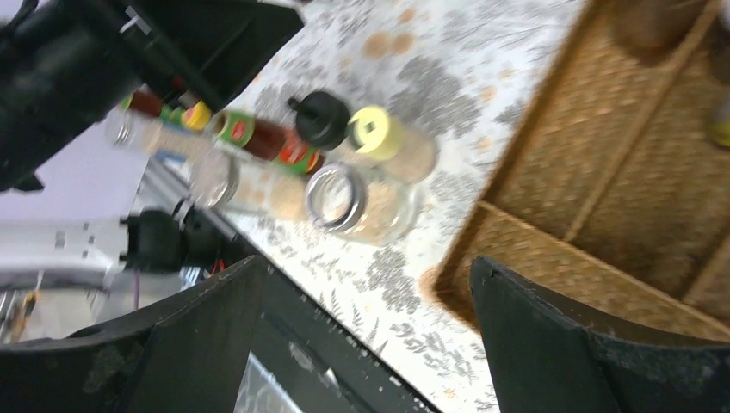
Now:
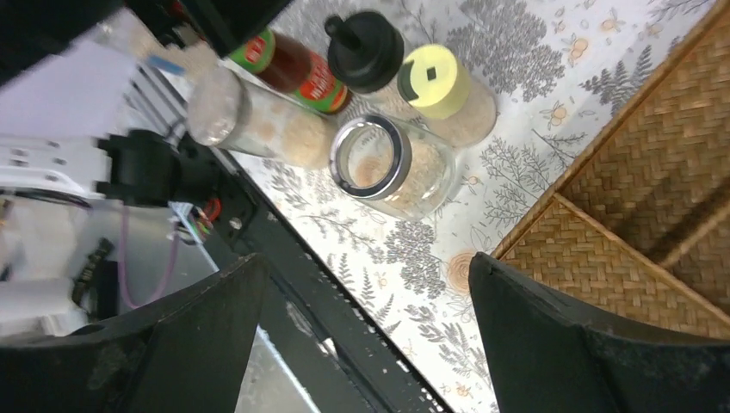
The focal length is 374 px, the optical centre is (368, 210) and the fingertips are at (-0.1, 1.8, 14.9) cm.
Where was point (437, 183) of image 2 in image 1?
[399, 214]
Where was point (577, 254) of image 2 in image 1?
[517, 251]
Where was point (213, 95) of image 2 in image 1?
[209, 168]
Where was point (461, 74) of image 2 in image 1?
[394, 123]
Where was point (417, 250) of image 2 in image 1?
[392, 274]
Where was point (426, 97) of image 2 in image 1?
[370, 144]
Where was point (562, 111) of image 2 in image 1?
[486, 141]
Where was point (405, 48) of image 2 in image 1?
[351, 112]
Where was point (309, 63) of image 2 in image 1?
[284, 137]
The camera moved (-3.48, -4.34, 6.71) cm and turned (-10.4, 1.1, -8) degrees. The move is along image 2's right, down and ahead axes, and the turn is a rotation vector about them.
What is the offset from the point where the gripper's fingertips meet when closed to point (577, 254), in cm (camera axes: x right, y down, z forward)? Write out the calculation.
Same point in image 1: (517, 251)
Lens distortion: small
With the camera's turn undone = (517, 251) rotated by (10.4, -1.1, 8) degrees = (505, 203)
Shift in x = 505 - 577 = -72 px
Pixels from centre = 505 - 368 = 137 px
Depth = (focal length × move right - pixels from centre × move ahead) / shift = (374 × (-3.48) - 137 × 6.71) / (-72) = (-1301.52 - 919.27) / (-72) = -2220.79 / (-72) = 30.8 cm
Right of the camera ≈ 17.4 cm
Down from the camera ≈ 3.6 cm
Offset = (right, down, depth) - fingertips = (17.4, 3.6, 30.8) - (-0.1, 1.8, 14.9) = (17.5, 1.8, 15.9) cm
Between the fingers? no
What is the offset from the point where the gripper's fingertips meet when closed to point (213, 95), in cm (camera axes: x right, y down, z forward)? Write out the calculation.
Same point in image 1: (209, 168)
Lens distortion: small
With the camera's turn undone = (209, 168) rotated by (10.4, -1.1, 8) degrees = (206, 73)
Shift in y = 73 - 95 = -22 px
Pixels from centre = 73 - 210 = -137 px
Depth = (focal length × move down - pixels from centre × move ahead) / shift = (374 × (-4.34) - (-137) × 6.71) / (-22) = (-1623.16 - (-919.27)) / (-22) = -703.89 / (-22) = 32.0 cm
Right of the camera ≈ -13.4 cm
Down from the camera ≈ -9.9 cm
Offset = (right, down, depth) - fingertips = (-13.4, -9.9, 32.0) - (-0.1, 1.8, 14.9) = (-13.3, -11.7, 17.1) cm
Between the fingers? no
